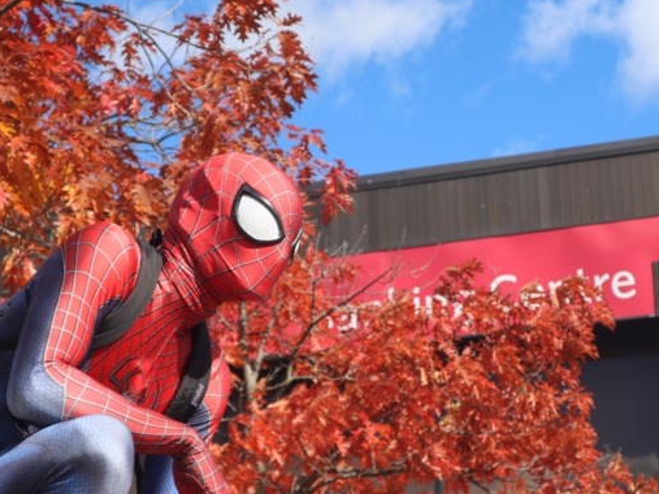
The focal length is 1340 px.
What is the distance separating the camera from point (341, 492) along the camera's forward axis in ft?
33.4

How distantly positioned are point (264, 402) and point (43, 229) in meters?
4.92

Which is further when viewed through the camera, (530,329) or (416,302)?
(416,302)

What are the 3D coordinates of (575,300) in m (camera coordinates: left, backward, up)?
(-1.95, -10.55, -0.43)

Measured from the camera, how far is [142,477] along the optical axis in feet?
12.4

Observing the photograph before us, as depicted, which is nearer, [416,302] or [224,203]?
[224,203]

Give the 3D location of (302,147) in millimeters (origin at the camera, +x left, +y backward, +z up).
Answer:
(211, -10511, 773)

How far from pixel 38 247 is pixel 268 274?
5.45 m

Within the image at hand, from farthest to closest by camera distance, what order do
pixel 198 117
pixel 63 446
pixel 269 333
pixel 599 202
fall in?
1. pixel 599 202
2. pixel 269 333
3. pixel 198 117
4. pixel 63 446

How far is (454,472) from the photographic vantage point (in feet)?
32.1

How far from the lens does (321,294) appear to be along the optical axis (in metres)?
11.3

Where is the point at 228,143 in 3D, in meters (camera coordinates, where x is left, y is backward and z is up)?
(0.70, -9.35, 0.71)

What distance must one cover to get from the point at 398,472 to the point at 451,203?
25.1ft

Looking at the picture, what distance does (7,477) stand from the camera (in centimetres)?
324

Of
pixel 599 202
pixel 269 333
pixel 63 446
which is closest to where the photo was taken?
pixel 63 446

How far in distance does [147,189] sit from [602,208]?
31.3 feet

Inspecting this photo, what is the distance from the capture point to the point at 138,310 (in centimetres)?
355

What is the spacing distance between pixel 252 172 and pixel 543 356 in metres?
7.12

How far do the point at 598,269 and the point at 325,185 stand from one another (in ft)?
20.4

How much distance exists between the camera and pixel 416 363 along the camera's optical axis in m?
9.80

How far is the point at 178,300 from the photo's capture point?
11.8 feet

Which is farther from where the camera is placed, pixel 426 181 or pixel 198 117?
pixel 426 181

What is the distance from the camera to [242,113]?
31.0 feet
